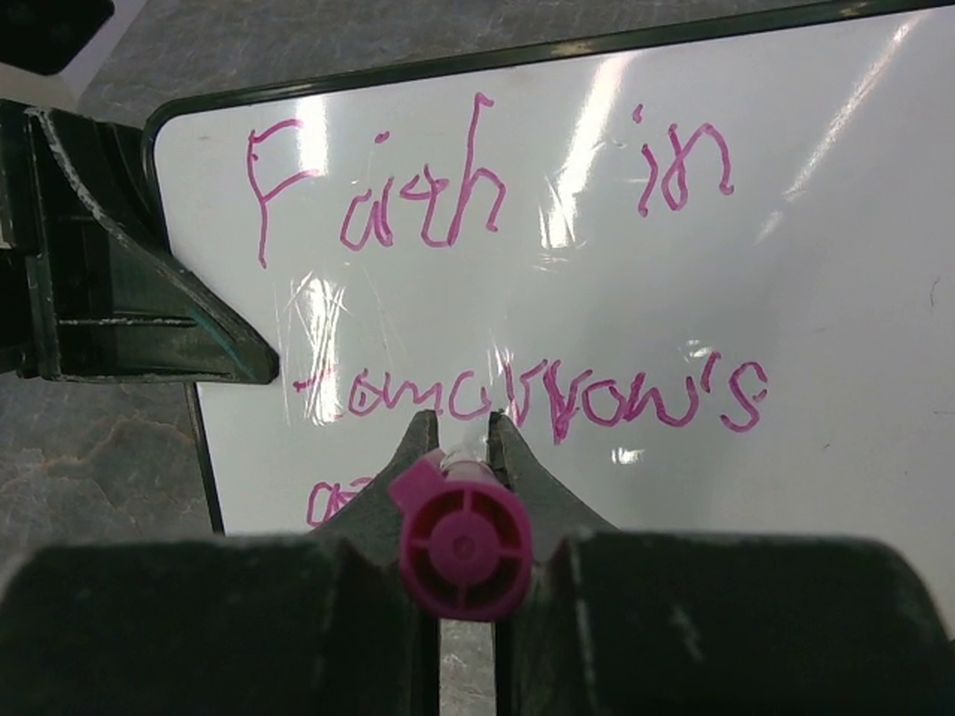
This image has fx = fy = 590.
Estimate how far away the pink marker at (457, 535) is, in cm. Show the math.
Physical span ≈ 1.4 cm
Endpoints: (401, 543), (529, 526)
Span in pixels = √((529 - 401)² + (543 - 526)²) = 129 px
Depth = focal length × physical span / span in pixels = 590 × 1.4 / 129 = 6.4 cm
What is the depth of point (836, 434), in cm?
18.6
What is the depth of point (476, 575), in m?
0.060
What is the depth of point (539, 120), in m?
0.188
